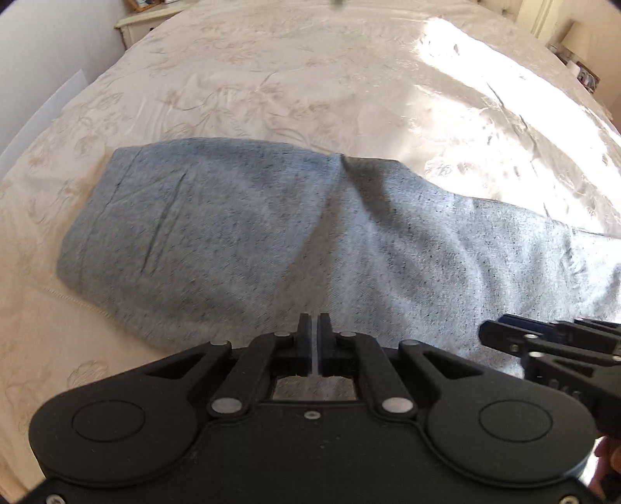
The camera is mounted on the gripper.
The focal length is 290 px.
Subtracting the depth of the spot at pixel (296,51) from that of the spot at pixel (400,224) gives -18.2 cm.
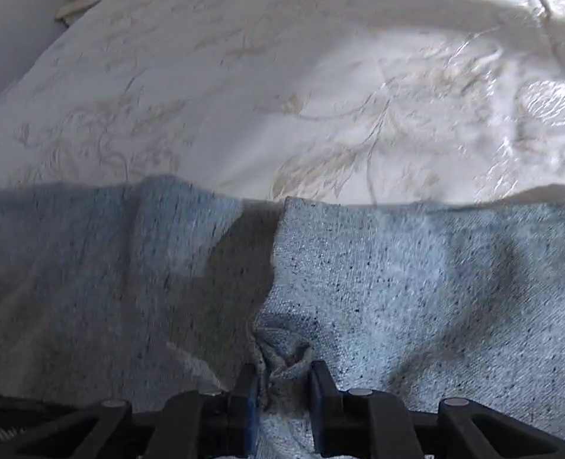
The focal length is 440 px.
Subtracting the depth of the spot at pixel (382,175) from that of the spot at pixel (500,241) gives -9.0 cm.
